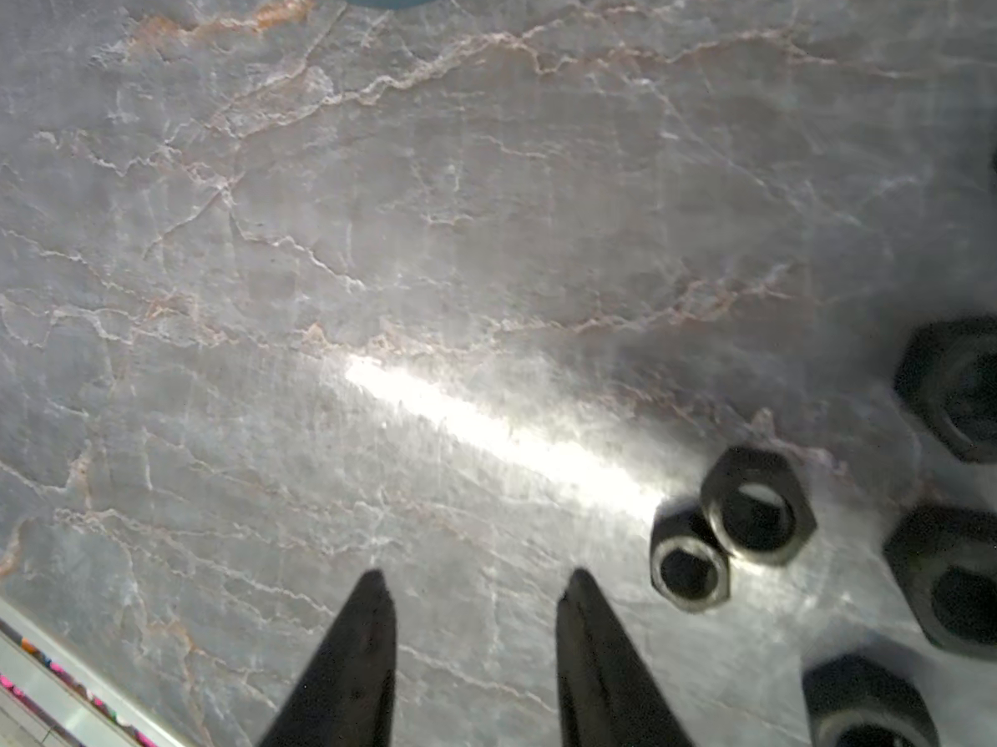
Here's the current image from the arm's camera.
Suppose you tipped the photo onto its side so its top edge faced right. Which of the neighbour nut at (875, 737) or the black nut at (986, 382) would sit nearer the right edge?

The black nut.

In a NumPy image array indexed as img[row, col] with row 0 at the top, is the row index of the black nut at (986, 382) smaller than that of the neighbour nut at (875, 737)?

Yes.

